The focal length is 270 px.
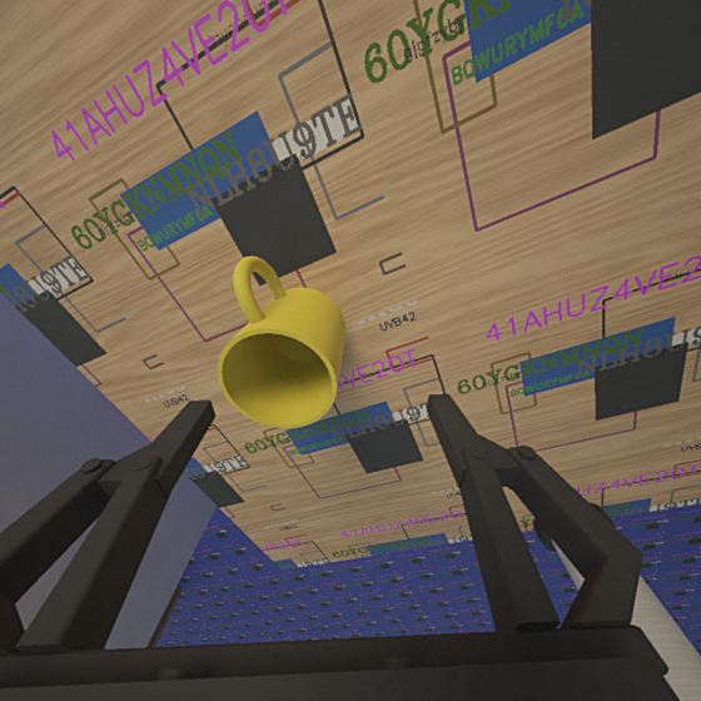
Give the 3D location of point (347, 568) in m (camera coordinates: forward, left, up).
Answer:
(1.688, 0.020, -1.371)

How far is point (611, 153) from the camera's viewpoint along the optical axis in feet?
0.60

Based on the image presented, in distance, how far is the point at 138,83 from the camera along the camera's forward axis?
17.7 centimetres

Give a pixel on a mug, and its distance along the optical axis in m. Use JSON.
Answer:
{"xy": [279, 362], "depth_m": 0.252}

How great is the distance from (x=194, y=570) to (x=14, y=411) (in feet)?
6.63

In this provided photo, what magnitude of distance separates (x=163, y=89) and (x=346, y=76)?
12.1 cm

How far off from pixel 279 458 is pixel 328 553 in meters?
0.23

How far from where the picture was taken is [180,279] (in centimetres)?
23.8

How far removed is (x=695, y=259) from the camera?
209 millimetres

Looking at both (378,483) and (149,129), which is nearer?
(149,129)

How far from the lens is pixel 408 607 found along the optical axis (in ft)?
6.24

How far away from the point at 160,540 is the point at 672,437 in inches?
32.65

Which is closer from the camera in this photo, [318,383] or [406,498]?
[318,383]

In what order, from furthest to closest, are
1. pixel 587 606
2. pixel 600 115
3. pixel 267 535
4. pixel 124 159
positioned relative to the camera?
pixel 267 535 → pixel 124 159 → pixel 600 115 → pixel 587 606

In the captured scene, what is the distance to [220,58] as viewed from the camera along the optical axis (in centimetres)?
16.9

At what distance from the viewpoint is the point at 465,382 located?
0.27 metres

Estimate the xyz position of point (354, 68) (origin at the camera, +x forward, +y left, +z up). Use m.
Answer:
(0.168, -0.003, 0.177)

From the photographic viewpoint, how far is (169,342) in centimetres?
26.9
